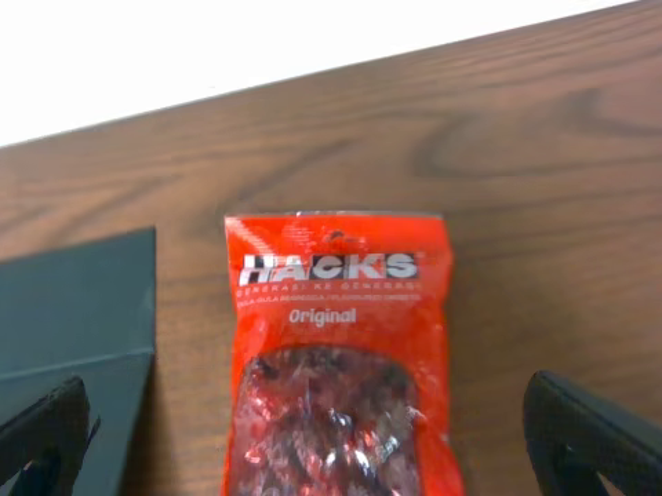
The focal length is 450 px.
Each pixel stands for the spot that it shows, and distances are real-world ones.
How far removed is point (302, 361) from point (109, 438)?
9.4 centimetres

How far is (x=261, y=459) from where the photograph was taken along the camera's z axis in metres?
0.180

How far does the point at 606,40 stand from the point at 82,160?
0.354 m

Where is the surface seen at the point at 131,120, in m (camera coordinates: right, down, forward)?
(-0.143, -0.091, 0.309)

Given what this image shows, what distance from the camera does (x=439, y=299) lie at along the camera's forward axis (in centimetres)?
20.8

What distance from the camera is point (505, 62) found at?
0.966 ft

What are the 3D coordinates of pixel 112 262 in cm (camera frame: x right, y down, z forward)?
(-13.1, 0.9, 25.8)

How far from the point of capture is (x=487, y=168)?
26.1cm

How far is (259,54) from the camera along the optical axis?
1.033ft

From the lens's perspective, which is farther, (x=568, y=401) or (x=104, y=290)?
(x=104, y=290)

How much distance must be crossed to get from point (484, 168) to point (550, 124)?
50 millimetres

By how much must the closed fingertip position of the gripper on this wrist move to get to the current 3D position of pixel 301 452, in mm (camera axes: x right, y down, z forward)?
(-5, 47, 83)

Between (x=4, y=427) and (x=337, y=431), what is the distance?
13.1 centimetres

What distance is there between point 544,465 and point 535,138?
221 millimetres

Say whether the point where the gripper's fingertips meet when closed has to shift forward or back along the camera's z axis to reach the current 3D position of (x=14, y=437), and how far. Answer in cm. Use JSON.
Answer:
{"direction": "back", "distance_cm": 2.4}

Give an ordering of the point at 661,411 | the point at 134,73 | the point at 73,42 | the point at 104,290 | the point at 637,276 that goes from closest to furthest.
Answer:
the point at 661,411
the point at 637,276
the point at 104,290
the point at 73,42
the point at 134,73

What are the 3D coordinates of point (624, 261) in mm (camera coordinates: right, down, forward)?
(144, 6, 230)

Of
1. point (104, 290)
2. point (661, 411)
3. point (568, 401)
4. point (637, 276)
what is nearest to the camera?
point (568, 401)

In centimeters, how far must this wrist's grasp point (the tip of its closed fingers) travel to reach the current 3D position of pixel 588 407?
5.4

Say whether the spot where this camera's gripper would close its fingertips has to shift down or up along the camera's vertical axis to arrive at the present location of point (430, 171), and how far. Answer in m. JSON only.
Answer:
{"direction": "up", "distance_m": 0.079}

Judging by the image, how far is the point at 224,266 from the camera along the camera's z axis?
25.1cm

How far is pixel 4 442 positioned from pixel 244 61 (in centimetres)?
29.9

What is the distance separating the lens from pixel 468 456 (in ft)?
0.652

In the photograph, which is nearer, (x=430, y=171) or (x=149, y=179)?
(x=430, y=171)

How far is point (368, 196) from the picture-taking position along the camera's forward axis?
26.1 centimetres

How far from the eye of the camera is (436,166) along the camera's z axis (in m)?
0.265

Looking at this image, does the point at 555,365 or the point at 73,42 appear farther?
the point at 73,42
